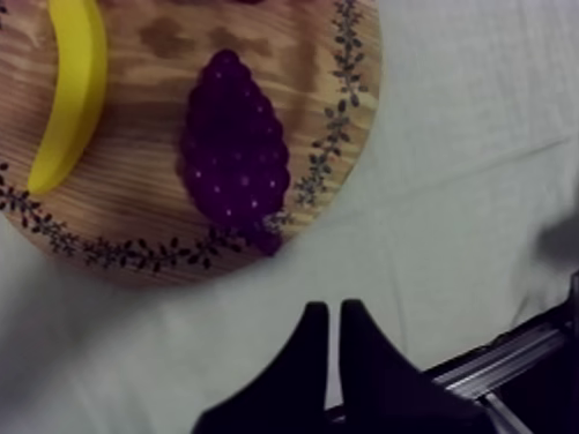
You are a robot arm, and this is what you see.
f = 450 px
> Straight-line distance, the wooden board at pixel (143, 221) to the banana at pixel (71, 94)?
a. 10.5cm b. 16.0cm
a.
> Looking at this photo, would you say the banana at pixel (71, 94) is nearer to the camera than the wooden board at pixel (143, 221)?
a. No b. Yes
b.
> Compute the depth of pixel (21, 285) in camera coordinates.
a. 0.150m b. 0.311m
b.
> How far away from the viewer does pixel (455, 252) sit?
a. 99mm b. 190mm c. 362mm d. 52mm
c.
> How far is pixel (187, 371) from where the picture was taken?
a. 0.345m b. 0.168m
a.
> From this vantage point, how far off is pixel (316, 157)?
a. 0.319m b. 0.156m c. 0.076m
a.
